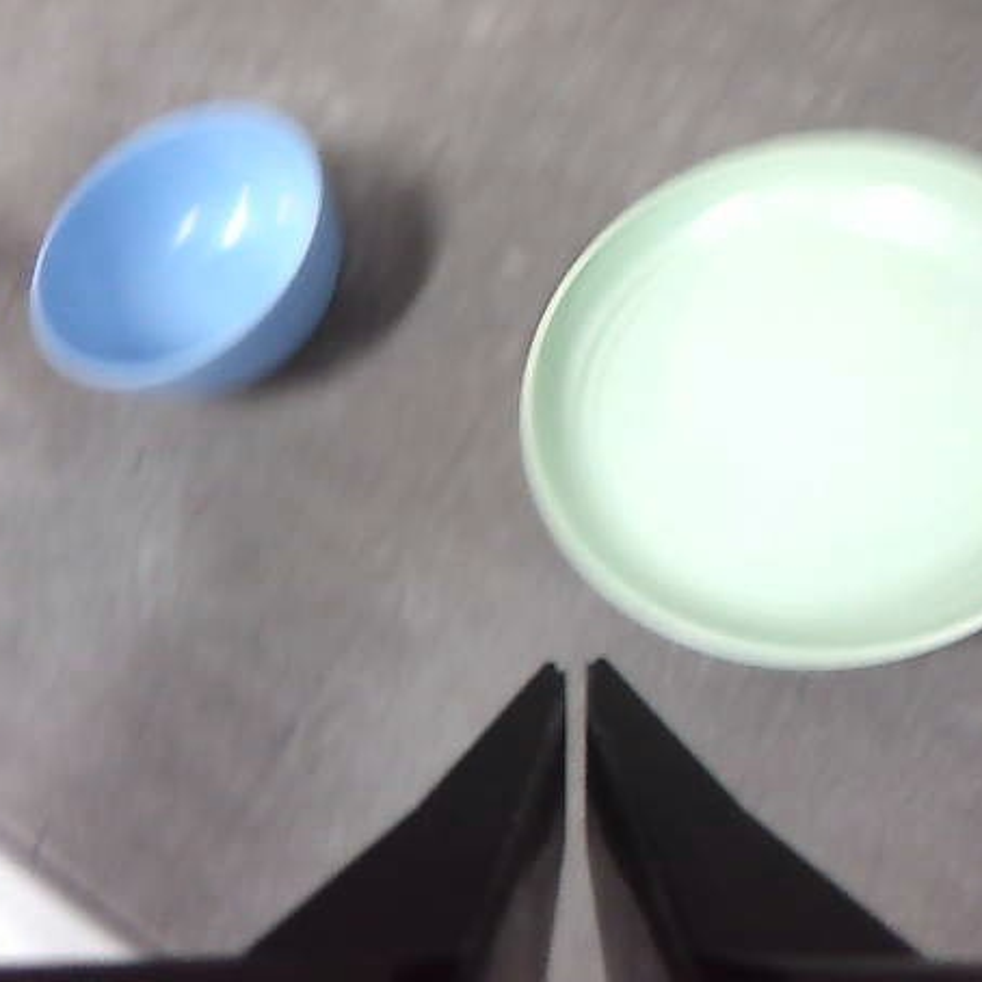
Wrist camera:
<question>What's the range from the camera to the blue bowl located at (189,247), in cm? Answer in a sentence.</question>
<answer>The estimated depth of the blue bowl located at (189,247) from the camera is 45.6 centimeters.</answer>
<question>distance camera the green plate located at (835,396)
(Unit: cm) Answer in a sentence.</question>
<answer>The depth of the green plate located at (835,396) is 34.8 centimeters.</answer>
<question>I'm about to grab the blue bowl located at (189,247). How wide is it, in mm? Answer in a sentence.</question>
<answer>The span of the blue bowl located at (189,247) from edge to edge is 131 millimeters.</answer>
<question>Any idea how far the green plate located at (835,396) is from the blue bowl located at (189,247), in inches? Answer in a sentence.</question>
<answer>The distance of the green plate located at (835,396) from the blue bowl located at (189,247) is about 11.9 inches.</answer>
